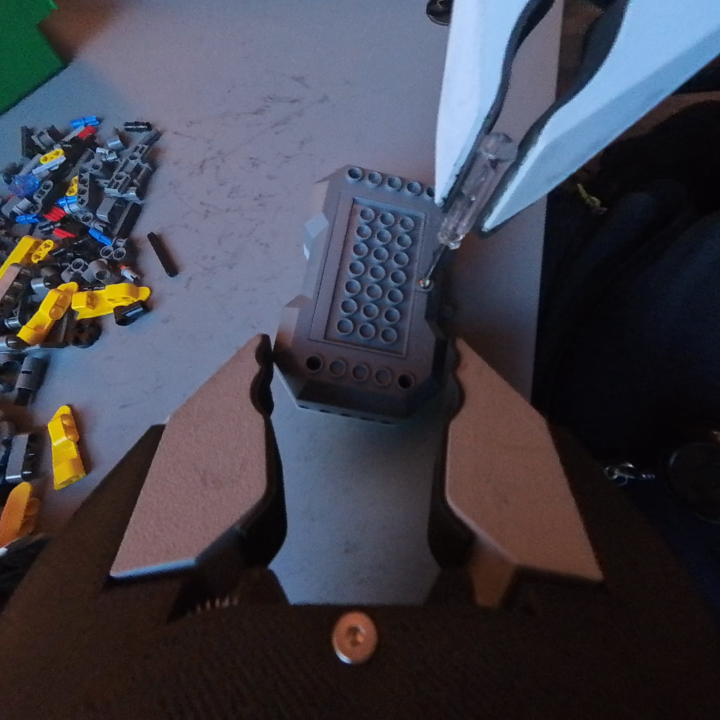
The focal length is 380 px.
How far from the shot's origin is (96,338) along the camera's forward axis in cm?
19.4

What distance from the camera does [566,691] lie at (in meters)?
0.044

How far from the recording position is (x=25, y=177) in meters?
0.231

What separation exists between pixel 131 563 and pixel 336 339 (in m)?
0.089

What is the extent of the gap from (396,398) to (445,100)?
8.6 centimetres

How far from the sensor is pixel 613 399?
180mm

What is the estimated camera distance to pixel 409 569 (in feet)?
0.468

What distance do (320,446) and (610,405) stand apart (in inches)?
5.47

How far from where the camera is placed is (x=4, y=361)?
190mm

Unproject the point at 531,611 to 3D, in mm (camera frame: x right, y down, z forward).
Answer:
(26, 38, 56)

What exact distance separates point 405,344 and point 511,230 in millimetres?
98

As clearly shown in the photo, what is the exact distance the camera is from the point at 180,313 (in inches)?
7.67

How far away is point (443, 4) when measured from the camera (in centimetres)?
24.5

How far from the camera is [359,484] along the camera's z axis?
0.511ft

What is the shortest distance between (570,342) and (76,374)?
27.0cm

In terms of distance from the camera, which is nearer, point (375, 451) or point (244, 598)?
point (244, 598)

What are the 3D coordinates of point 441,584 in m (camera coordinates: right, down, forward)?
(0.013, 0.035, 0.057)

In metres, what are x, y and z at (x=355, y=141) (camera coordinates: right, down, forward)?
(-0.003, -0.123, 0.219)

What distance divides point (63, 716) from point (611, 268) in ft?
0.959
